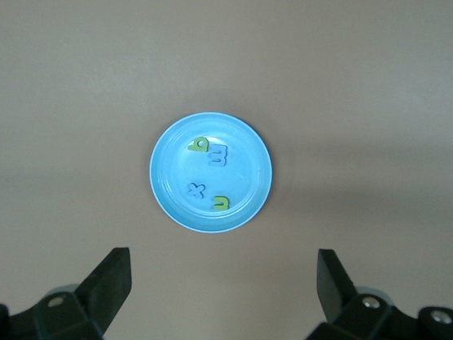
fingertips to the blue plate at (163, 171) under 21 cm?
No

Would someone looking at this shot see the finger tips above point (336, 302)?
Yes

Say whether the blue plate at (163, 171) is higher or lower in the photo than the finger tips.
Higher

